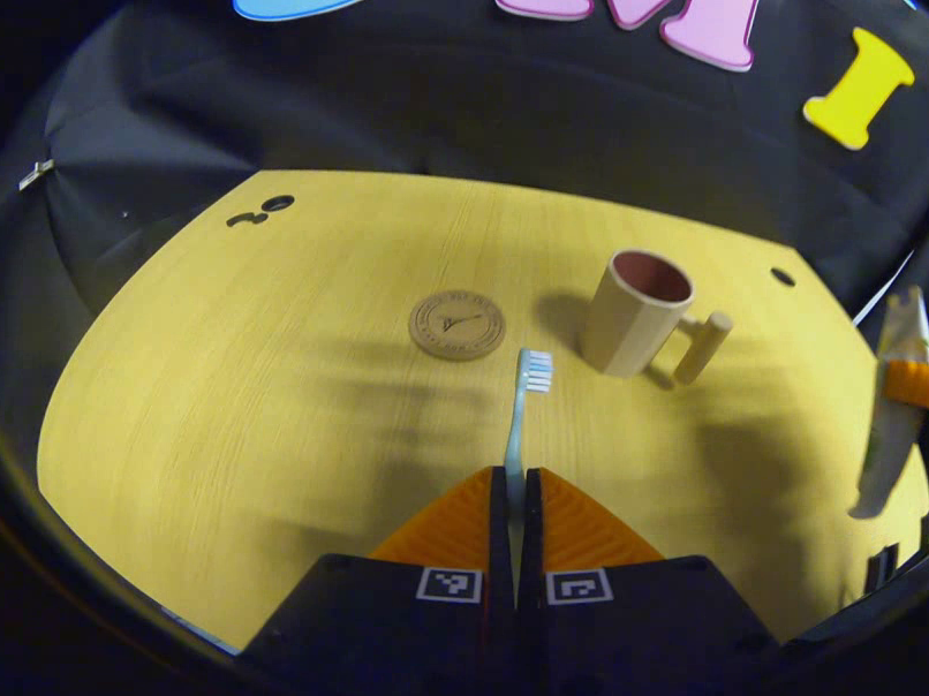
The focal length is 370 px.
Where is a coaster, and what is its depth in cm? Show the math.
Position in the image: (457, 325)
Endpoints: (409, 326), (506, 326)
Size in pixels = 506 − 409 = 97 px
Actual size ≈ 9.4 cm
Depth = focal length × actual size / size in pixels = 370 × 9.4 / 97 = 35.9 cm
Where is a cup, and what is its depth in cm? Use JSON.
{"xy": [636, 312], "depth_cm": 27.3}
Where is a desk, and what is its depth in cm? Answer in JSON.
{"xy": [244, 395], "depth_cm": 24.3}
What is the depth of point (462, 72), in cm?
39.0
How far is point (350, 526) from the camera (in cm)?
19.3
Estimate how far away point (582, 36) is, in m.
0.337
